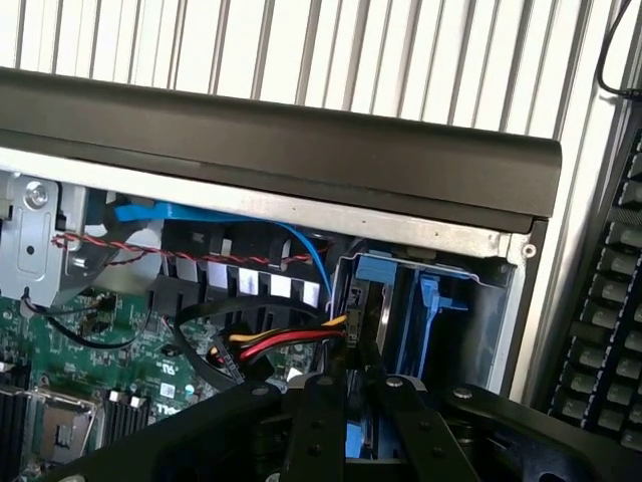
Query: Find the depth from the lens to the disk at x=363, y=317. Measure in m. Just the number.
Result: 0.177
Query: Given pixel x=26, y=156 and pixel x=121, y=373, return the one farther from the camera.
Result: pixel x=121, y=373
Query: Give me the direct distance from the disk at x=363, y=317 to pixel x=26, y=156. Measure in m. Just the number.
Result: 0.173
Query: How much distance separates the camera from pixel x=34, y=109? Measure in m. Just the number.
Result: 0.178
